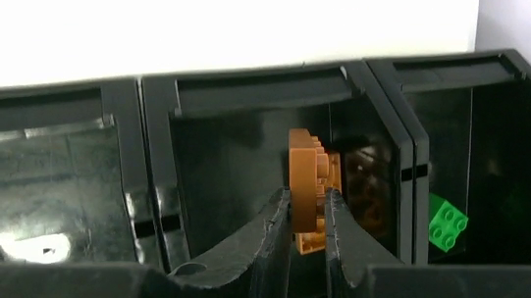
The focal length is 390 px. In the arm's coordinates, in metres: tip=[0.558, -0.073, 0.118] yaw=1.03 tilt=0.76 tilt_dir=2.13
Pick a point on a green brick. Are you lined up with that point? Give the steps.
Green brick: pixel (448, 222)
Spot straight below the gripper: (308, 196)
Error right in the picture ≈ 0.146 m
Error up in the picture ≈ -0.069 m
Picture right, in the arm's axes = (cos(yaw), sin(yaw)) = (cos(1.03), sin(1.03)) = (0.515, 0.857)
Picture up, in the arm's axes = (-sin(yaw), cos(yaw)) = (-0.857, 0.515)
Move = error right × picture right + error up × picture up = 0.146 × (0.515, 0.857) + (-0.069) × (-0.857, 0.515) = (0.134, 0.090) m
Target = tip + move = (0.558, -0.073) + (0.134, 0.090) = (0.692, 0.017) m
Distance to move = √(0.134² + 0.090²) = 0.161 m
Lined up (within 0.02 m)? 0.161 ≥ 0.02, so no
